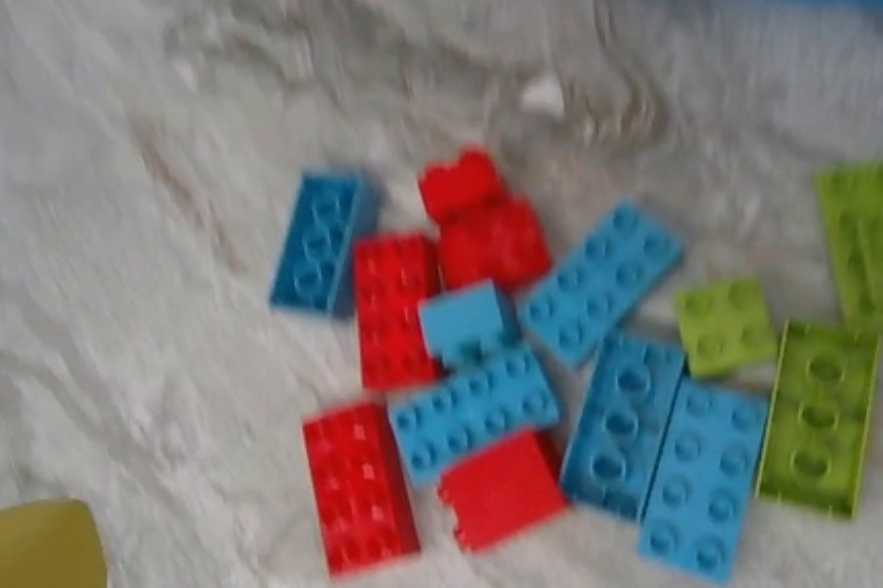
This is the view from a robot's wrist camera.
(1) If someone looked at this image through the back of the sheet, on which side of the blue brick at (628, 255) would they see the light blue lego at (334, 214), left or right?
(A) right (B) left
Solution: A
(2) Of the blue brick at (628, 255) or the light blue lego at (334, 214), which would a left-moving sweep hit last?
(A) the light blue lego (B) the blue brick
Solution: A
